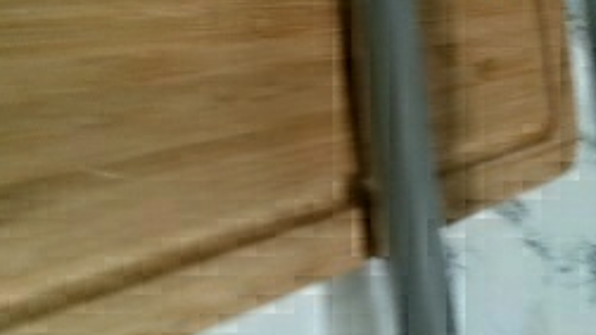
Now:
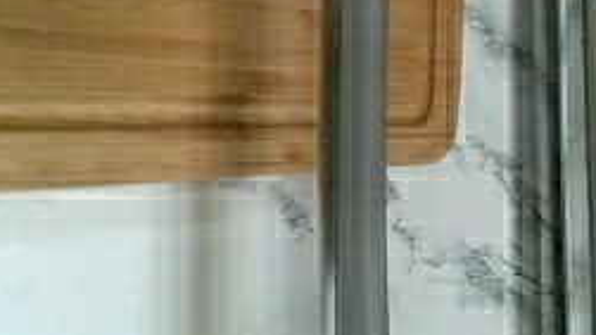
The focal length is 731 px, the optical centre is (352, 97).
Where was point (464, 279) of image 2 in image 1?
[591, 277]
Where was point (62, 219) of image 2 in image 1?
[257, 324]
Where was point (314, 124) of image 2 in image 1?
[467, 165]
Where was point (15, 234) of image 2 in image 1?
out of view
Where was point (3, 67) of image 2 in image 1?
[200, 189]
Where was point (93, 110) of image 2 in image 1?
[285, 210]
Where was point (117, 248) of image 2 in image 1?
out of view
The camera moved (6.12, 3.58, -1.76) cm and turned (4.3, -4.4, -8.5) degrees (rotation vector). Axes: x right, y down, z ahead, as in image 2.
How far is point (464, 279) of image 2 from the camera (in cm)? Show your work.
Same point in image 1: (591, 277)
Lens distortion: small
With the camera's turn undone = (591, 277) rotated by (-4.3, 4.4, 8.5) degrees = (626, 382)
Shift in x = 626 - 464 = 162 px
Pixels from centre = 626 - 352 = 274 px
Depth = (focal length * move right - pixels from centre * move ahead) / shift = (731 * 6.12 - 274 * (-1.76)) / 162 = (4473.72 - (-482.24)) / 162 = 4955.96 / 162 = 30.6 cm
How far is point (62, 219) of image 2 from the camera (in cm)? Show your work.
Same point in image 1: (257, 324)
Lens distortion: small
With the camera's turn undone = (257, 324) rotated by (-4.3, 4.4, 8.5) degrees = (275, 370)
Shift in x = 275 - 62 = 213 px
Pixels from centre = 275 - 352 = -77 px
Depth = (focal length * move right - pixels from centre * move ahead) / shift = (731 * 6.12 - (-77) * (-1.76)) / 213 = (4473.72 - 135.52) / 213 = 4338.2 / 213 = 20.4 cm
